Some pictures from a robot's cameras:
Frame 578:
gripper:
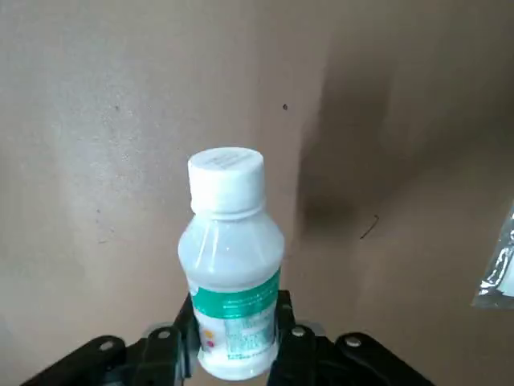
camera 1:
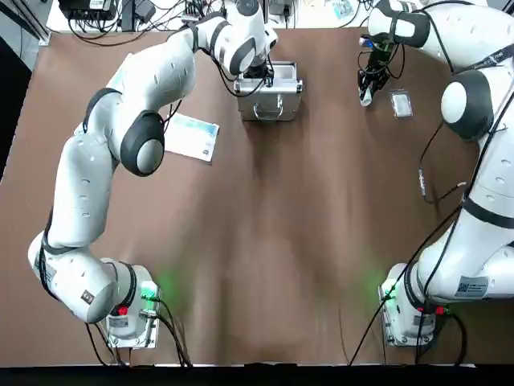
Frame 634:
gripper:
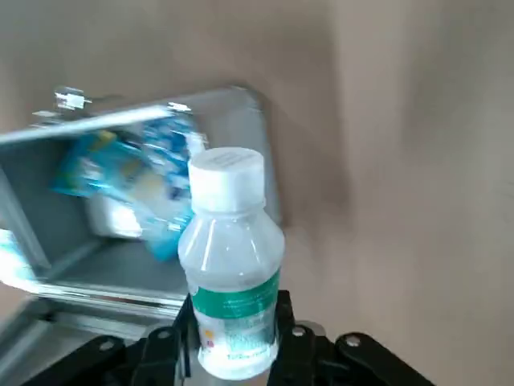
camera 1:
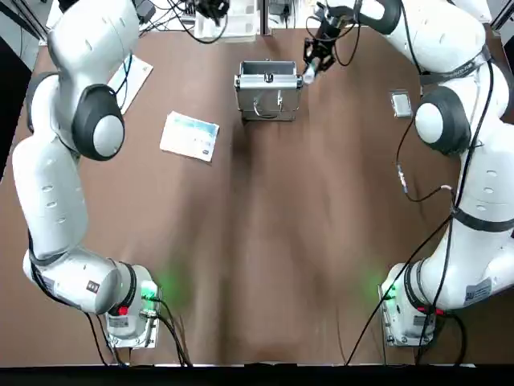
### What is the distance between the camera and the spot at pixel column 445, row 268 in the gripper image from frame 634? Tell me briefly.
29.3cm.

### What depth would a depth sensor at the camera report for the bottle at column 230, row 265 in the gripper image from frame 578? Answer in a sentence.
I'd say 11.1cm.

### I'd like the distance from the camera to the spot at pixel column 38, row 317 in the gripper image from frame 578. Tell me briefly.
About 29.0cm from the camera.

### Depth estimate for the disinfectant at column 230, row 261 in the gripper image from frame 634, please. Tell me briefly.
Maybe 11.3cm.

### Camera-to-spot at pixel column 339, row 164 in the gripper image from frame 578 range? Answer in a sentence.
It's about 18.8cm away.

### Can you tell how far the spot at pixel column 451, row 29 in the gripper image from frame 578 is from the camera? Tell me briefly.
Around 15.0cm.

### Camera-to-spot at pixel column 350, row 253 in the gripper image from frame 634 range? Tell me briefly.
Roughly 32.2cm.

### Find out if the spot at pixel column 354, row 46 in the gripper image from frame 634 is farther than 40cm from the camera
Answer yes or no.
no

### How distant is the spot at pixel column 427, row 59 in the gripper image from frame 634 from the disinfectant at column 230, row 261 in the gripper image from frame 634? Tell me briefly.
Close to 22.2cm.

